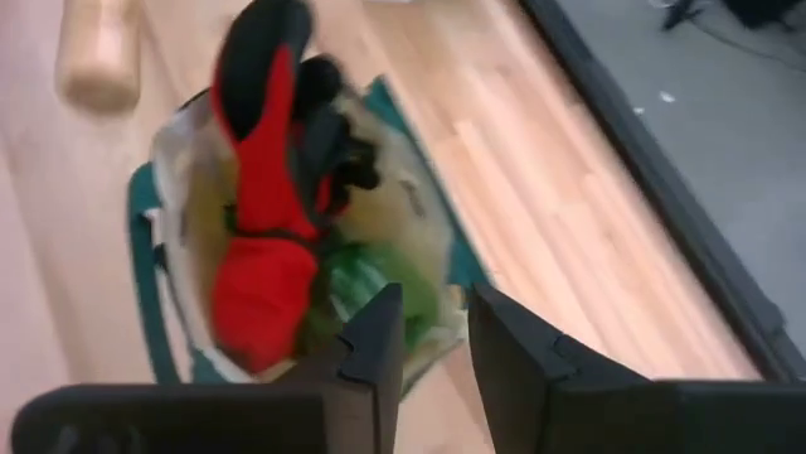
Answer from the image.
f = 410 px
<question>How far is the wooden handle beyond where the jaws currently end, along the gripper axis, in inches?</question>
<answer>12.3 in</answer>
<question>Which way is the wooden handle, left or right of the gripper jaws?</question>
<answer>left</answer>
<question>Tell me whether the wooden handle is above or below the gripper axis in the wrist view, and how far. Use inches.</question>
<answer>3.3 in up</answer>
